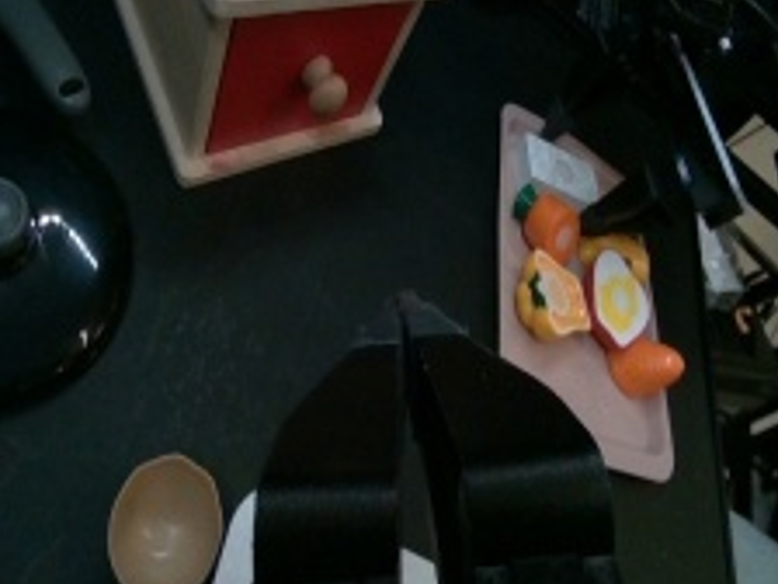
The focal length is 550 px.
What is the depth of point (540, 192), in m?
0.411
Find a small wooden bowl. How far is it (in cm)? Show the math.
Position in the image: (171, 526)
Opposite edges: (109, 530), (224, 530)
Apparent size = 224 - 109 = 115 px
Real size ≈ 4.2 cm
Distance from the camera = focal length * real size / apparent size = 550 * 4.2 / 115 = 20.1 cm
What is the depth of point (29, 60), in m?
0.258
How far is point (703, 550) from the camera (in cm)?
36.4
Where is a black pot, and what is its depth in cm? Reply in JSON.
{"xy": [15, 258], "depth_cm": 22.6}
